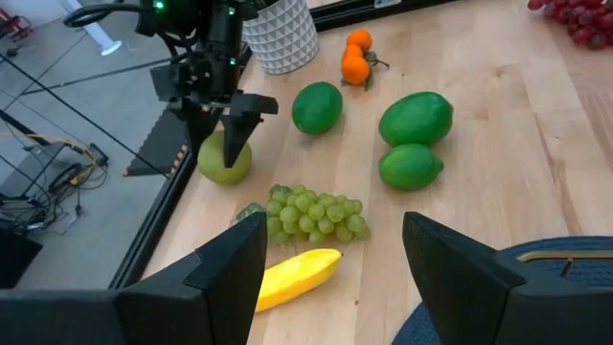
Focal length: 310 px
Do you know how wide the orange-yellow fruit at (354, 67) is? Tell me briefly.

Around 4.3 centimeters, I'd say.

